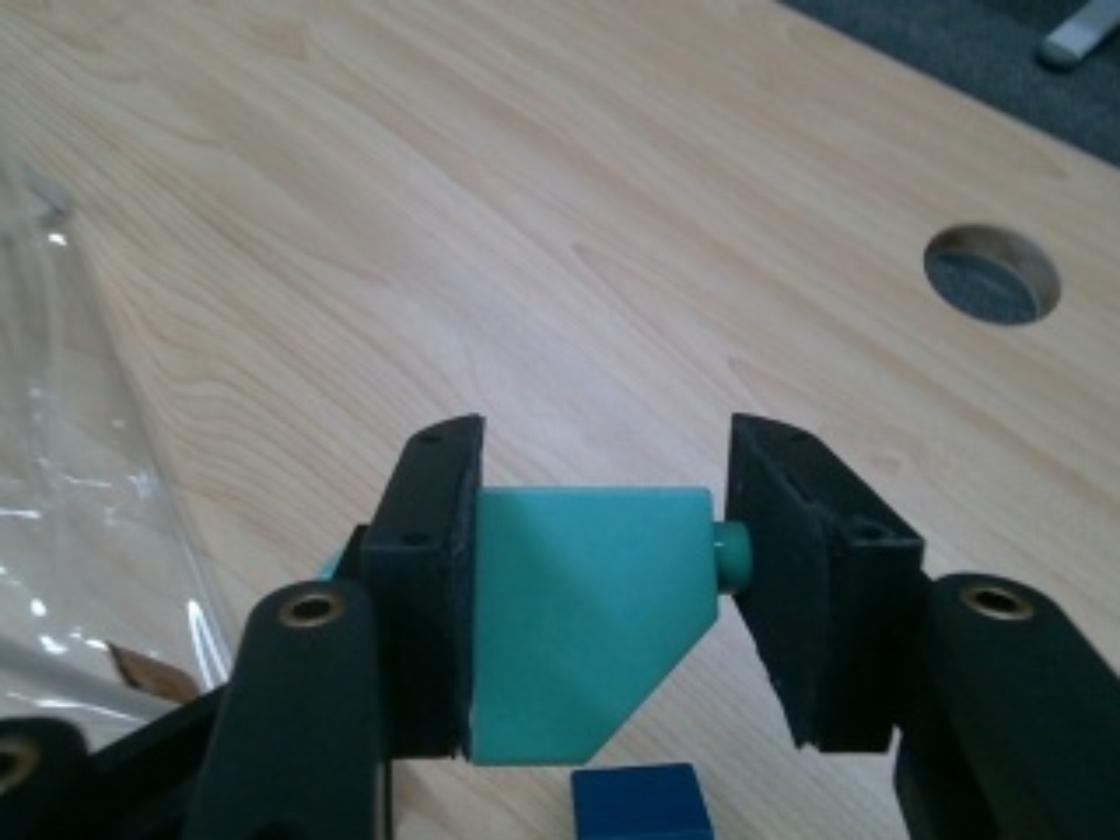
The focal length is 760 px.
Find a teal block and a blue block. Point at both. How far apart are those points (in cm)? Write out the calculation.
Teal block: at (589, 638), depth ≈ 9.2 cm
Blue block: at (642, 806), depth ≈ 18.1 cm
Difference across the image ≈ 6.8 cm
Depth difference = 18.1 − 9.2 = 8.9 cm
Total distance = √(difference across the image² + depth difference²) = √(6.8² + 8.9²) = 11.2 cm
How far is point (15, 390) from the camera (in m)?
0.268
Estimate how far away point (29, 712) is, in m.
0.214
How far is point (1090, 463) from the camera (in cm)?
24.7
